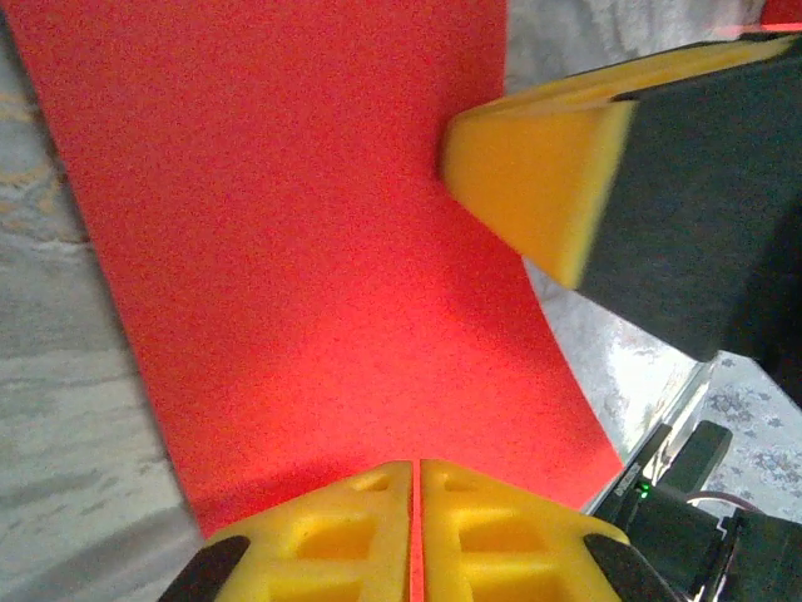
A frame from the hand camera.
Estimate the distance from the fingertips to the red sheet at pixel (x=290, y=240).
It's 5.1 cm.

